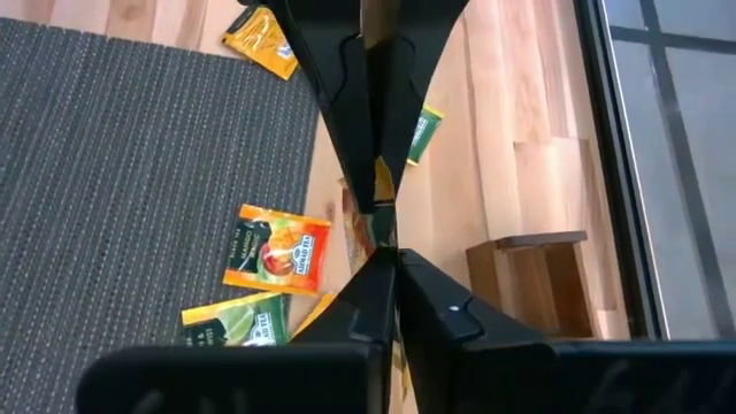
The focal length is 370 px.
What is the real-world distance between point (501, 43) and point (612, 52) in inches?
4.65

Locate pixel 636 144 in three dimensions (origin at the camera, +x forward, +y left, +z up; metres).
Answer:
(1.445, -1.060, 0.230)

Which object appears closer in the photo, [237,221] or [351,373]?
[351,373]

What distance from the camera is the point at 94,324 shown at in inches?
10.89

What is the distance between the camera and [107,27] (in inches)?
13.38

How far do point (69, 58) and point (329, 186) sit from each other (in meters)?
0.256

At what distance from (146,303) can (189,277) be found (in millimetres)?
35

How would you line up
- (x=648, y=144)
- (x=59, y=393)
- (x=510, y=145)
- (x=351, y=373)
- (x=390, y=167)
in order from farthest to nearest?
(x=648, y=144) > (x=510, y=145) > (x=59, y=393) > (x=390, y=167) > (x=351, y=373)

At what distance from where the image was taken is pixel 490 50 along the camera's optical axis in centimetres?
39.8

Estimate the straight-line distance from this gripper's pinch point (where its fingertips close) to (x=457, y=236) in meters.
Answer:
0.241

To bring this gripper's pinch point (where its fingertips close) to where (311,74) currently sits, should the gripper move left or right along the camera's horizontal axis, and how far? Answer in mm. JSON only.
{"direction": "left", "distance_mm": 25}

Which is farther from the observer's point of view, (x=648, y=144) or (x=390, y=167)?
(x=648, y=144)

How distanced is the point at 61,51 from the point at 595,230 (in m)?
0.519

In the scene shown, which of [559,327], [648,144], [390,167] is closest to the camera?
[390,167]

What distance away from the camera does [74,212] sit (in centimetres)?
29.5

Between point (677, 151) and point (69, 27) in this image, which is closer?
point (69, 27)

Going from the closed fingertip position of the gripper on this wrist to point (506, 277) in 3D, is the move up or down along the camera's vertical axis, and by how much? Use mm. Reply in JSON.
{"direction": "down", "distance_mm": 39}

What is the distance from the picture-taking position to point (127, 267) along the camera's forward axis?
0.953ft

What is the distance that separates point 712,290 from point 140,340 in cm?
180.1

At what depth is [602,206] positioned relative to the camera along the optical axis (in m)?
0.369

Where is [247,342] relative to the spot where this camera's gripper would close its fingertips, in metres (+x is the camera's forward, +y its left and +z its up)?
(0.176, 0.100, -0.088)

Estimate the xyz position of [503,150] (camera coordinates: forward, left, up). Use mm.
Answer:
(369, -136, 53)

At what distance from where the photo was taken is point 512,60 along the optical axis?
1.310 feet

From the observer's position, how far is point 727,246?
1.402 m

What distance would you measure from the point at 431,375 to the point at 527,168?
13.20 inches

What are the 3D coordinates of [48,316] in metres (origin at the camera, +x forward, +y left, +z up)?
(0.273, 0.234, -0.084)

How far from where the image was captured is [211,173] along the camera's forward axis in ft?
1.049
